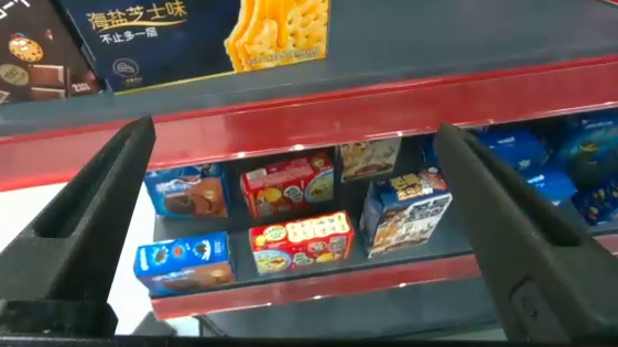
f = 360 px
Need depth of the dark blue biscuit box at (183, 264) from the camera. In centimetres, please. 50.3 cm
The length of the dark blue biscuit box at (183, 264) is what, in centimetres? 13.6 cm
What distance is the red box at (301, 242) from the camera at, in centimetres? 51.5 cm
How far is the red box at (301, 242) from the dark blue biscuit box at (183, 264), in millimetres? 169 mm
